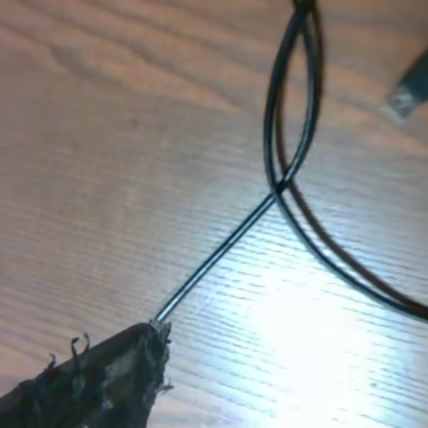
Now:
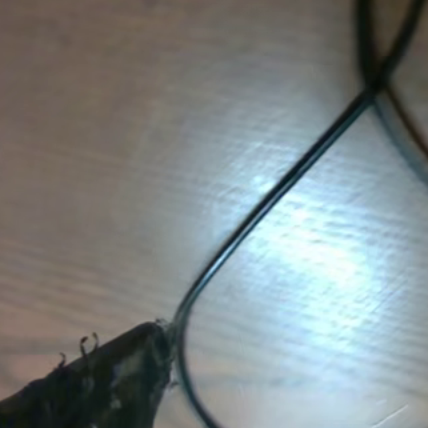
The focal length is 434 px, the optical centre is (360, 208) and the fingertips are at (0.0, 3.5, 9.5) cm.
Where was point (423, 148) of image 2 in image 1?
[317, 229]
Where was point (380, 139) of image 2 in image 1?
[287, 222]
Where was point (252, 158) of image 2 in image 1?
[196, 233]
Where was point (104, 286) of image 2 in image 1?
[79, 330]
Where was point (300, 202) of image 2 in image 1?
[230, 267]
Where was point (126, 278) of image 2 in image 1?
[96, 323]
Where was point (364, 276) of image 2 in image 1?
[279, 327]
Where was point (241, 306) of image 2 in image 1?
[183, 350]
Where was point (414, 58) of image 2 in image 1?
[308, 167]
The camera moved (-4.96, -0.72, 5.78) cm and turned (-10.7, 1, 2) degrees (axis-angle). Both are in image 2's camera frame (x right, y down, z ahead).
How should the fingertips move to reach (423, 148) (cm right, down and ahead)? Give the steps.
Match in image 1: (317, 229)
Lens distortion: small
Corrected for the turn = (317, 229) rotated by (10.7, -1, -2) degrees = (308, 149)
Parallax in x = 308 − 423 = -115 px
Pixels from centre = 308 − 360 = -52 px
Depth = (focal length × move right − pixels from centre × move ahead) ÷ parallax = (434 × (-4.96) − (-52) × 5.78) ÷ (-115) = (-2152.64 − (-300.56)) ÷ (-115) = -1852.08 ÷ (-115) = 16.1 cm
Right of the camera = (x − centre x) × depth ÷ focal length = (423 − 360) × 16.1 ÷ 434 = 2.3 cm
Down from the camera = (y − centre y) × depth ÷ focal length = (148 − 208) × 16.1 ÷ 434 = -2.2 cm
Offset = (right, down, depth) − fingertips = (2.3, -2.2, 16.1) − (0.0, 3.5, 9.5) = (2.3, -5.7, 6.6) cm
Between the fingers? no
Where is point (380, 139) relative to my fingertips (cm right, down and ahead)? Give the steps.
Match in image 1: (287, 222)
Lens distortion: small
Corrected for the turn = (287, 222) rotated by (10.7, -1, -2) degrees = (277, 143)
Parallax in x = 277 − 380 = -103 px
Pixels from centre = 277 − 360 = -83 px
Depth = (focal length × move right − pixels from centre × move ahead) ÷ parallax = (434 × (-4.96) − (-83) × 5.78) ÷ (-103) = (-2152.64 − (-479.74)) ÷ (-103) = -1672.9 ÷ (-103) = 16.2 cm
Right of the camera = (x − centre x) × depth ÷ focal length = (380 − 360) × 16.2 ÷ 434 = 0.7 cm
Down from the camera = (y − centre y) × depth ÷ focal length = (139 − 208) × 16.2 ÷ 434 = -2.6 cm
Offset = (right, down, depth) − fingertips = (0.7, -2.6, 16.2) − (0.0, 3.5, 9.5) = (0.7, -6.1, 6.7) cm
Between the fingers? no
